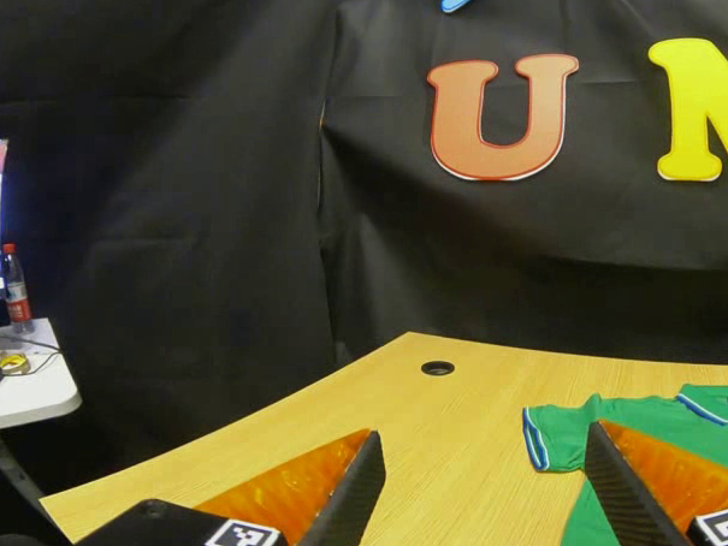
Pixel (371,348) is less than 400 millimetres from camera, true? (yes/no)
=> No.
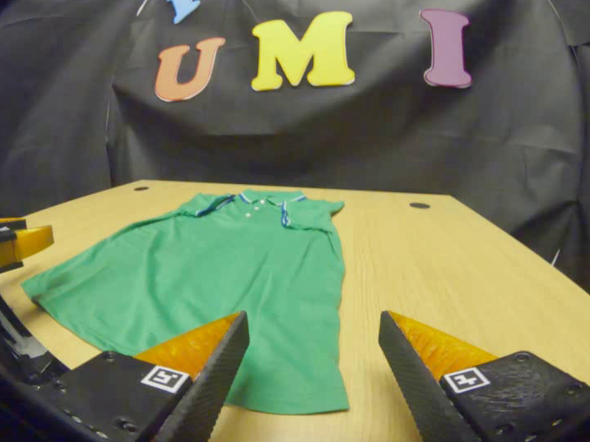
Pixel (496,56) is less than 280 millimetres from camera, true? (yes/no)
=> No.
